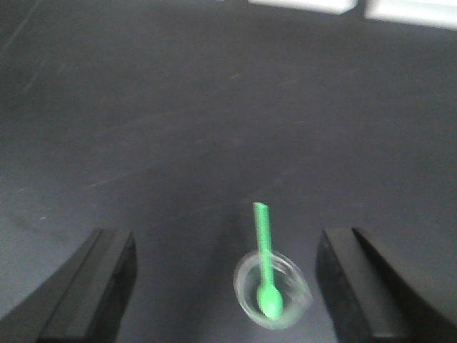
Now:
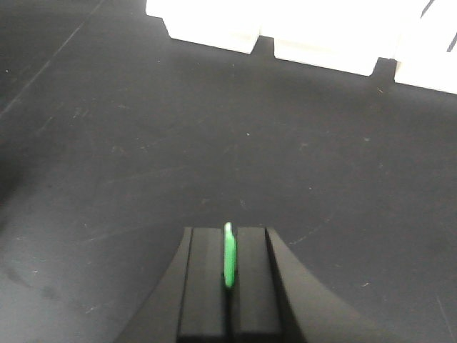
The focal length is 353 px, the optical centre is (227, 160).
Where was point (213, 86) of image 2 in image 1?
[196, 31]
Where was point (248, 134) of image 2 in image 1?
[234, 76]
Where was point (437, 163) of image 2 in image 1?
[416, 89]
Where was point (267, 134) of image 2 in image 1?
[253, 74]
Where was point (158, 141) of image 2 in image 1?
[146, 89]
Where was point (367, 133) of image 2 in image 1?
[349, 66]
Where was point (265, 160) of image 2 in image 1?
[254, 99]
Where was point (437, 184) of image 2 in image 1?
[416, 108]
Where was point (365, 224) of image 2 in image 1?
[350, 149]
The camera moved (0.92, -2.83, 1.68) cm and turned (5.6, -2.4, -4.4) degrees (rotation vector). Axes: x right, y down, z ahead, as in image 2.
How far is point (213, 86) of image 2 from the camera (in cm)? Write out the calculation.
Same point in image 1: (196, 31)
Lens distortion: small
Corrected for the turn = (196, 31) rotated by (-5.6, 2.4, 4.4) degrees = (220, 68)
Parallax in y = 68 - 86 = -18 px
Pixels from centre = 68 - 160 = -92 px
Depth = (focal length * move down - pixels from centre * move ahead) / parallax = (353 * (-2.83) - (-92) * 1.68) / (-18) = (-998.99 - (-154.56)) / (-18) = -844.43 / (-18) = 46.9 cm
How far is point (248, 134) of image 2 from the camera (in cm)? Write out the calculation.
Same point in image 1: (234, 76)
Lens distortion: small
Corrected for the turn = (234, 76) rotated by (-5.6, 2.4, 4.4) degrees = (254, 113)
Parallax in y = 113 - 134 = -21 px
Pixels from centre = 113 - 160 = -47 px
Depth = (focal length * move down - pixels from centre * move ahead) / parallax = (353 * (-2.83) - (-47) * 1.68) / (-21) = (-998.99 - (-78.96)) / (-21) = -920.03 / (-21) = 43.8 cm
